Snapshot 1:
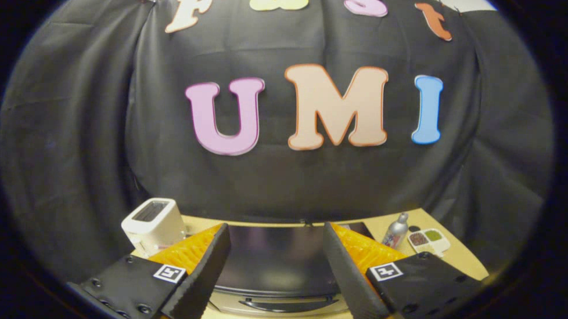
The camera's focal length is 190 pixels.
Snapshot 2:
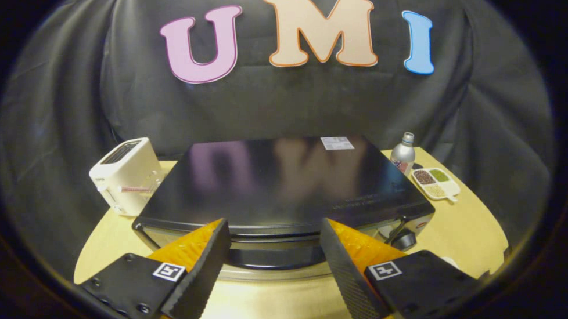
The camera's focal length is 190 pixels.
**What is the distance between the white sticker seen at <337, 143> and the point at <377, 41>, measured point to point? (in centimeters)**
52 cm.

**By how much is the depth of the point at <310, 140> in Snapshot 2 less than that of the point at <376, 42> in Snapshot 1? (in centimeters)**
22 cm.

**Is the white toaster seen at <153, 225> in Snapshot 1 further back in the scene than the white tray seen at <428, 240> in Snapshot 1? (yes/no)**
No.

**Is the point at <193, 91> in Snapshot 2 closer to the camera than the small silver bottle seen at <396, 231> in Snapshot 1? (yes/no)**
No.

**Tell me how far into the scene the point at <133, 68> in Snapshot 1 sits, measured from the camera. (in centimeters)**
55 cm.

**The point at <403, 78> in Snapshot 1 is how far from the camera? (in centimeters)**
57 cm.

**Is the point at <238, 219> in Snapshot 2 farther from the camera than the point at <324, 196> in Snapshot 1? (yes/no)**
No.

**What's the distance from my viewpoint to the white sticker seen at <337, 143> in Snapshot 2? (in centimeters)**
30 cm.

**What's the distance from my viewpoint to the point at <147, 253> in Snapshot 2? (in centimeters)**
28 cm.

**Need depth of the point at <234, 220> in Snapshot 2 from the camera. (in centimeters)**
17 cm.

